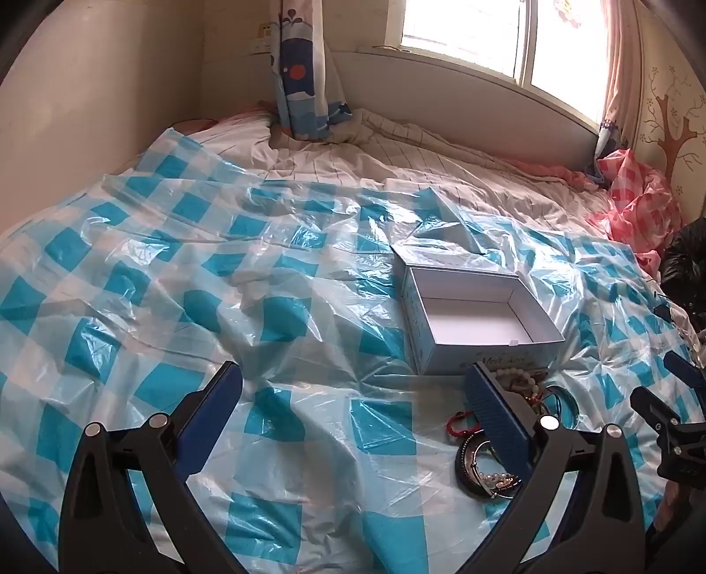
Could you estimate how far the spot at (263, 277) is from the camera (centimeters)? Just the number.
32.5
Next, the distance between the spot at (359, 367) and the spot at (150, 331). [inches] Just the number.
9.3
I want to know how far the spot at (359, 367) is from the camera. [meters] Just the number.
0.261
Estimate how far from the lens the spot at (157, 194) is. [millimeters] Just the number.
374
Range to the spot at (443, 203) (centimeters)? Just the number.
54.0
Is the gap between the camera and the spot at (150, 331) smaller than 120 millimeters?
No
